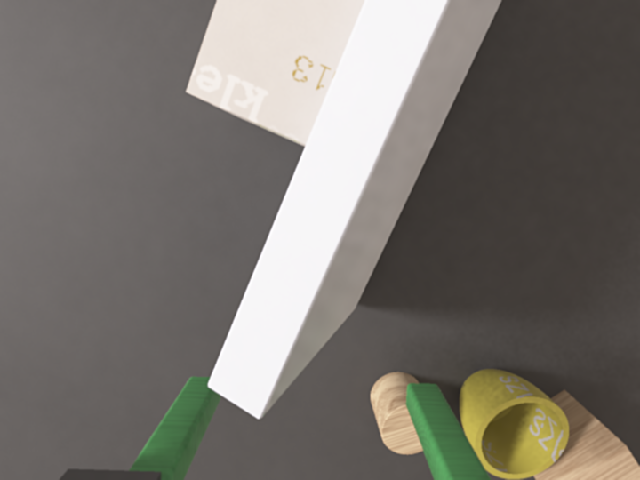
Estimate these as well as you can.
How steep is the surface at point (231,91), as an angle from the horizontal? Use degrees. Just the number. 0
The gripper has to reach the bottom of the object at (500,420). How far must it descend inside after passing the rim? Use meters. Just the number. 0.031
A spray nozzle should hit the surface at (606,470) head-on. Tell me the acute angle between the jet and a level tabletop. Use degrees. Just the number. 90
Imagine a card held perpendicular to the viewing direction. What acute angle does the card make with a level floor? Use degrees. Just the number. 14
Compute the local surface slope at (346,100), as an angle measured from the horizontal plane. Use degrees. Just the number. 22
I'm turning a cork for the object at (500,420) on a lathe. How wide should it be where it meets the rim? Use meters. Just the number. 0.040
